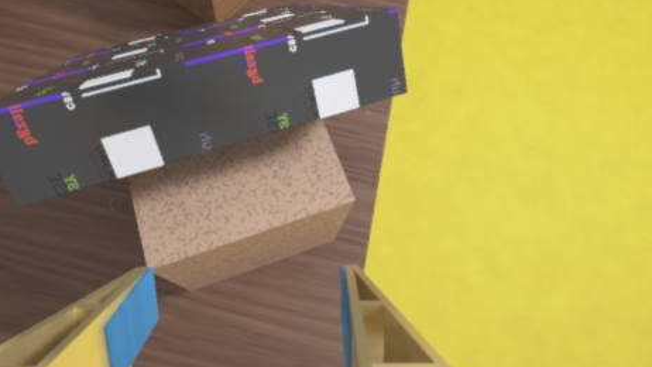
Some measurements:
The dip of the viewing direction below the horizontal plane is 71°.
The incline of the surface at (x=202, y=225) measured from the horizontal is 0°.
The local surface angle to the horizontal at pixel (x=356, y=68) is 43°.
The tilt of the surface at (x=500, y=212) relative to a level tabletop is 0°.
